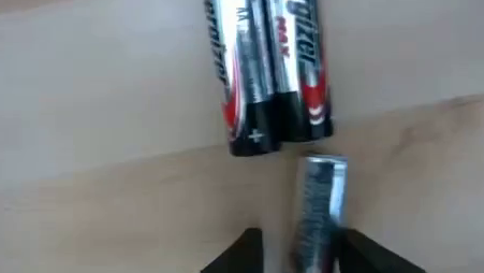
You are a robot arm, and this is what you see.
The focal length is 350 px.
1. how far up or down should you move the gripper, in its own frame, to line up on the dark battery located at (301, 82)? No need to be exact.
5 cm up.
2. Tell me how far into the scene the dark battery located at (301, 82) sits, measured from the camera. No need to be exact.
8 cm.
